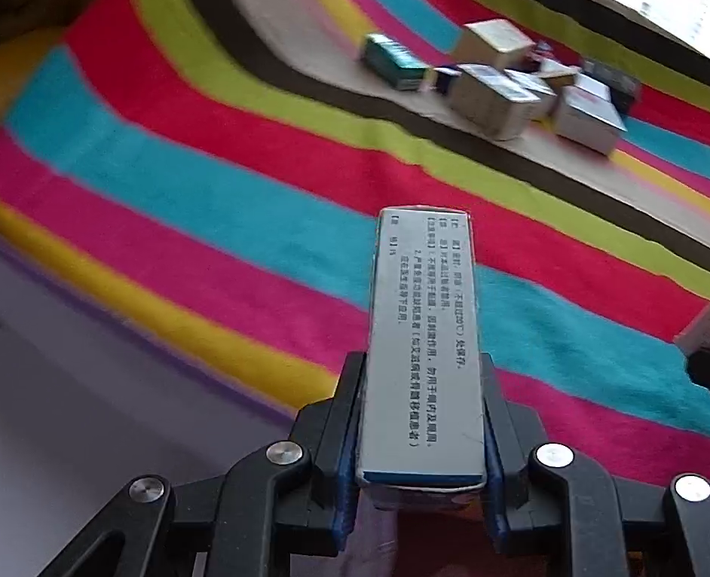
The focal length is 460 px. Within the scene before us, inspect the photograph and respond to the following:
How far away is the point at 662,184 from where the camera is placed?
16.39 inches

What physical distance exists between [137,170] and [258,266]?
11.0cm

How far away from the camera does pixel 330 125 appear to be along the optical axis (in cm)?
34.1

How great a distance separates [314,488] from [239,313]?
144 mm

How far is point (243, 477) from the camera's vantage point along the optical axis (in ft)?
0.251

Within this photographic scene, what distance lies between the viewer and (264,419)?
0.184 metres

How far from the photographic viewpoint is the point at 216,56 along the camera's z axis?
0.344 metres

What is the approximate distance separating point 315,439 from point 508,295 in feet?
0.638

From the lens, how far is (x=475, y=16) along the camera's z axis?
526 millimetres

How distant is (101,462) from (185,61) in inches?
11.82

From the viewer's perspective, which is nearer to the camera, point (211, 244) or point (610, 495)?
point (610, 495)

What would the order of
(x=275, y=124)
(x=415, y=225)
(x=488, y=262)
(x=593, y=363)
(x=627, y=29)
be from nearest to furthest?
(x=415, y=225) → (x=593, y=363) → (x=488, y=262) → (x=275, y=124) → (x=627, y=29)

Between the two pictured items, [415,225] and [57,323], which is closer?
[415,225]

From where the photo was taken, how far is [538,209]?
32.7 cm

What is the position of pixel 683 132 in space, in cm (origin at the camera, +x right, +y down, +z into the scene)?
(43.7, -20.1, 48.8)

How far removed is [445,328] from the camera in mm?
102

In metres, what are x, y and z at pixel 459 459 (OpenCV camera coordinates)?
(0.019, 0.033, 0.084)

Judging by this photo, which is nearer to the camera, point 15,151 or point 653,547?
point 653,547

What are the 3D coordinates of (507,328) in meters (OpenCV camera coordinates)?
(0.081, 0.023, 0.241)

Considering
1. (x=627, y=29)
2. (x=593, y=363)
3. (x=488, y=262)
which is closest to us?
(x=593, y=363)

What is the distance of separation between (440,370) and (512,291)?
0.180 m

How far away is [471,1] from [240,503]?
2.102ft

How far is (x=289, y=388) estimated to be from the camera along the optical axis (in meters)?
0.192
